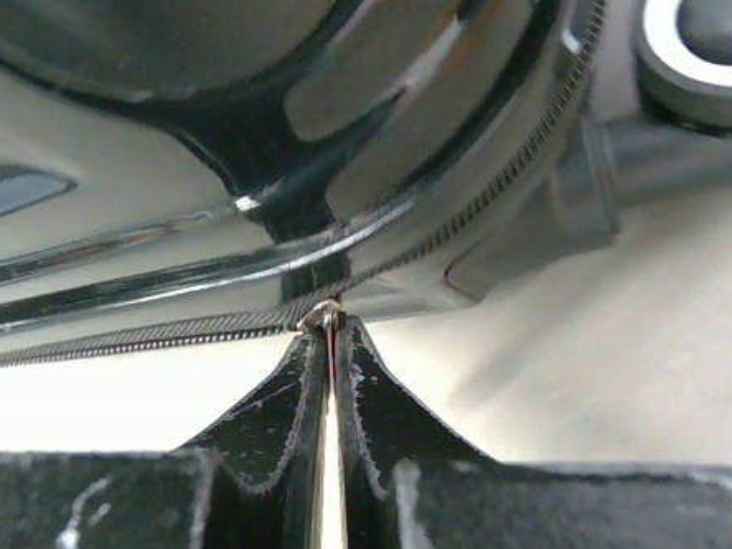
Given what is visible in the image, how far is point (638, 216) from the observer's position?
241 millimetres

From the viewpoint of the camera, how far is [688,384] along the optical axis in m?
0.217

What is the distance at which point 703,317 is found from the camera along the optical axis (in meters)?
0.224

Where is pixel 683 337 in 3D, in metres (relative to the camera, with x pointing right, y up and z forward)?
(0.109, -0.021, 0.225)

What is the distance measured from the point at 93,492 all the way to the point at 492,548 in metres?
0.020

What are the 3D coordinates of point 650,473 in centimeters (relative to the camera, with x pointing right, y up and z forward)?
(1.5, -1.0, 3.5)

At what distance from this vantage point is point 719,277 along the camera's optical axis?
0.226 meters

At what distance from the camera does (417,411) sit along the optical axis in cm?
9.3

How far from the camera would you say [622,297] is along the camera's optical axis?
0.235 m

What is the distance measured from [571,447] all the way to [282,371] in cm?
14.5

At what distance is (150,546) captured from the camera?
31 millimetres

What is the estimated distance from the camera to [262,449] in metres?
0.078

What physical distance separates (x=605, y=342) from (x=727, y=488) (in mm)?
209

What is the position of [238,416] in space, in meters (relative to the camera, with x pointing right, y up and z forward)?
(-0.018, -0.020, 0.090)

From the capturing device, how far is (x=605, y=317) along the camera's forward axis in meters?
0.235

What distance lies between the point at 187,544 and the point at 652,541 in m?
0.023
